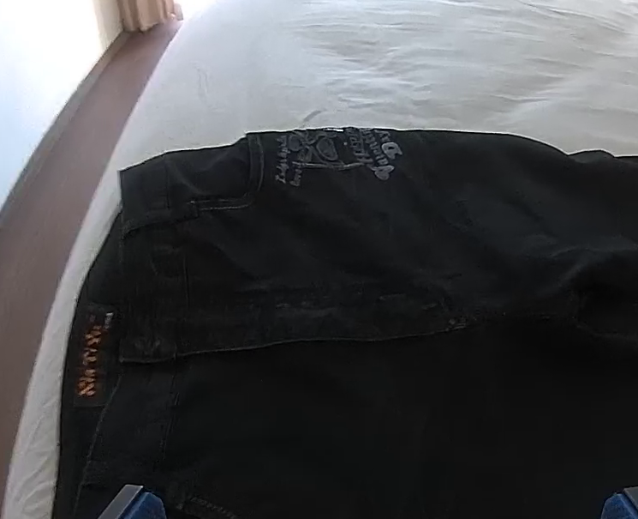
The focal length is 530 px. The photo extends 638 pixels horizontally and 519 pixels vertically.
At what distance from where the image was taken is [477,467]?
271 millimetres

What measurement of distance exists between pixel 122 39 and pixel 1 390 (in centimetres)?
194.5

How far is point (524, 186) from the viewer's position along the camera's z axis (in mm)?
444

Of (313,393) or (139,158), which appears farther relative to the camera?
(139,158)

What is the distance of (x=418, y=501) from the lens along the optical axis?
0.260 m

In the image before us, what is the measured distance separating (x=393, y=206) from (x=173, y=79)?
0.399 meters

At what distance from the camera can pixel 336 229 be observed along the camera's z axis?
41.2 cm

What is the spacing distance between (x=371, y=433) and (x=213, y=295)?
5.74 inches

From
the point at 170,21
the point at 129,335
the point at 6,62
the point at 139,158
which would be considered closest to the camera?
the point at 129,335

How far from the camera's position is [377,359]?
321mm

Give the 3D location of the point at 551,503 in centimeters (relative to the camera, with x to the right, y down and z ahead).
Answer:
(12.9, 13.4, 25.5)

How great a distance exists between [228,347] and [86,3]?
7.469 feet

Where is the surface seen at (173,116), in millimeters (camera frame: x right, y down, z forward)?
(-170, -168, 590)

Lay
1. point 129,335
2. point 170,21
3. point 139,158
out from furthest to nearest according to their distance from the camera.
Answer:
point 170,21
point 139,158
point 129,335

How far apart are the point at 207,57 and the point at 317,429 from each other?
592 mm

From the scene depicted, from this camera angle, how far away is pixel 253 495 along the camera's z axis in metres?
0.263

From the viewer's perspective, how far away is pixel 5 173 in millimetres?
1505

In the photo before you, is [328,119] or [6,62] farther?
[6,62]

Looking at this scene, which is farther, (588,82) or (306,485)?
(588,82)

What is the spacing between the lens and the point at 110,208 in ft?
1.567

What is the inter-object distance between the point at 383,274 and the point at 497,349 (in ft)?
0.321

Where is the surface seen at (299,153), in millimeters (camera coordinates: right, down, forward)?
(-19, -97, 487)

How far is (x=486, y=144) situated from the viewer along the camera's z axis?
0.484 metres
